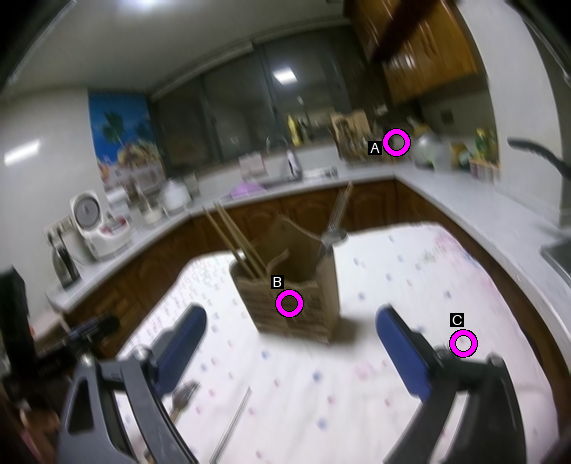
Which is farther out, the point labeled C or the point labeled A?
The point labeled A.
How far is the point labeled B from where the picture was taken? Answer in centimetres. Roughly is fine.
Approximately 31 centimetres.
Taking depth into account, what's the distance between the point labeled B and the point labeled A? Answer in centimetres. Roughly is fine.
Approximately 167 centimetres.
